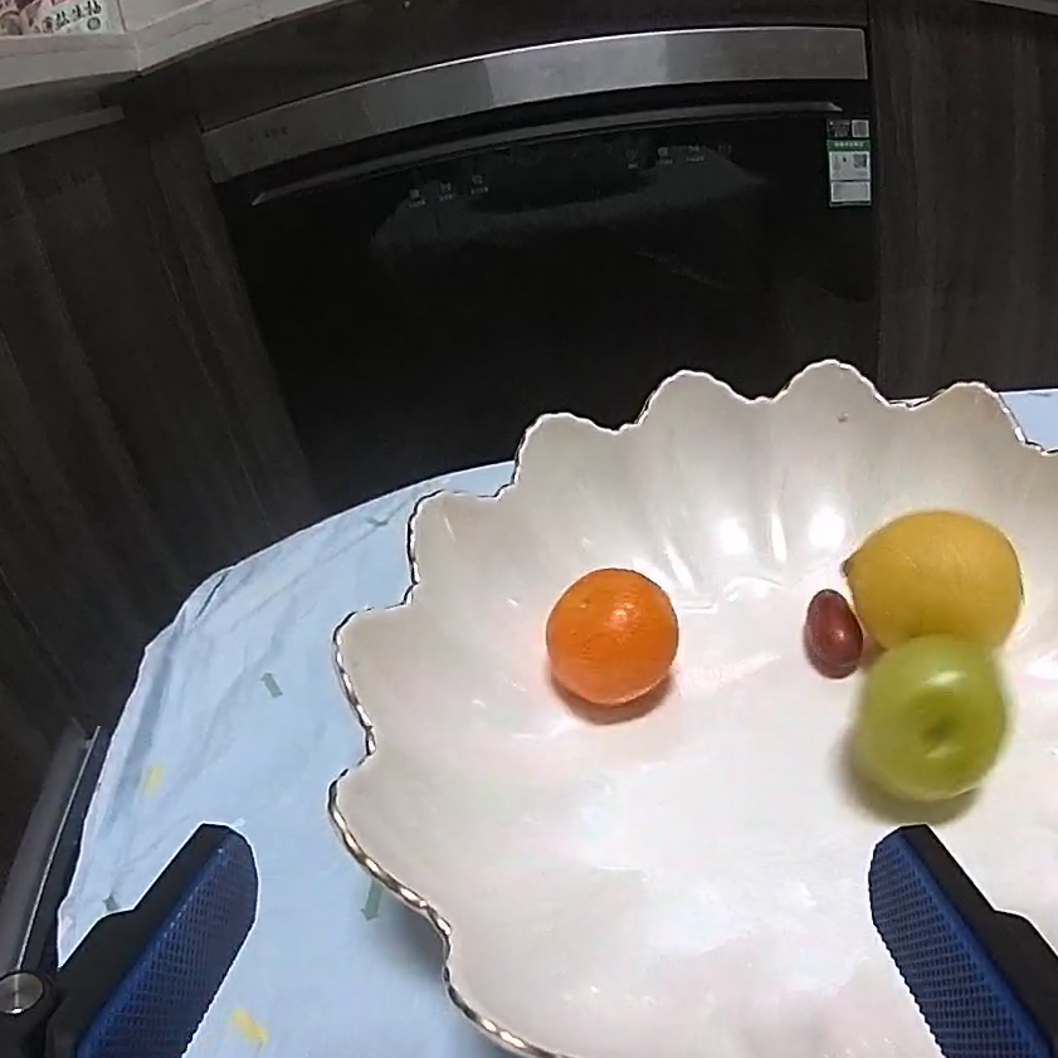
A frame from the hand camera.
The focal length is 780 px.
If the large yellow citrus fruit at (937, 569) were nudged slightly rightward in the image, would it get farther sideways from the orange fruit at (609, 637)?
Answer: yes
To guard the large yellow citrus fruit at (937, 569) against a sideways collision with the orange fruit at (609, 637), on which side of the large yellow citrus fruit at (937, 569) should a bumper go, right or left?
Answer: left
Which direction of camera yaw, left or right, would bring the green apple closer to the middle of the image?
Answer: right
